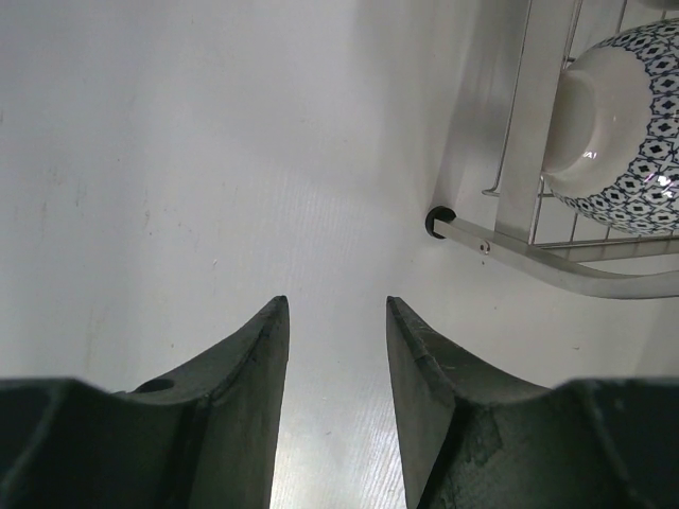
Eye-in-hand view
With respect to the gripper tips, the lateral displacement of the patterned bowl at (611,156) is 13.2 centimeters right.
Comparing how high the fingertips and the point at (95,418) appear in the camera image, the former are higher.
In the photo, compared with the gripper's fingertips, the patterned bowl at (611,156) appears higher.
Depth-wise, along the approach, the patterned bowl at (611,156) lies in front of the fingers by 8.0 centimeters.
